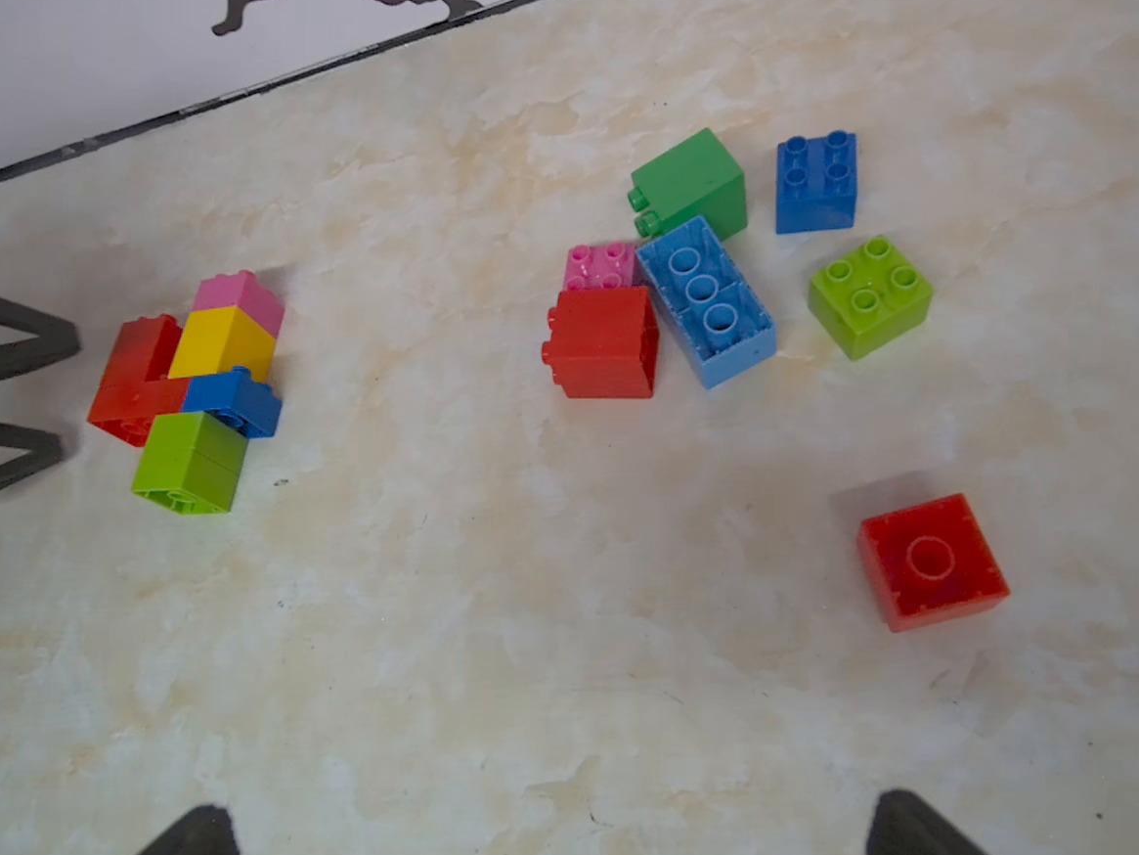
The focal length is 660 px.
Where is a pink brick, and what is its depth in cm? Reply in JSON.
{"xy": [240, 292], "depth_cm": 35.1}
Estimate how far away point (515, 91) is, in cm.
39.2
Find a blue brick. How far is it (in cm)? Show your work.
Pixel: (717, 317)
Edge pixels: (669, 324), (743, 279)
Apparent size = √((743 - 669)² + (324 - 279)²) = 87 px
Real size ≈ 3.5 cm
Distance = focal length × real size / apparent size = 660 × 3.5 / 87 = 26.6 cm
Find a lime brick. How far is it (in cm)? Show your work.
Pixel: (873, 292)
Edge pixels: (844, 256), (895, 336)
Apparent size = √((895 - 844)² + (336 - 256)²) = 95 px
Real size ≈ 3.4 cm
Distance = focal length × real size / apparent size = 660 × 3.4 / 95 = 23.6 cm
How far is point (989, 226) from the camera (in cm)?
26.7
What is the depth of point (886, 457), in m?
0.245
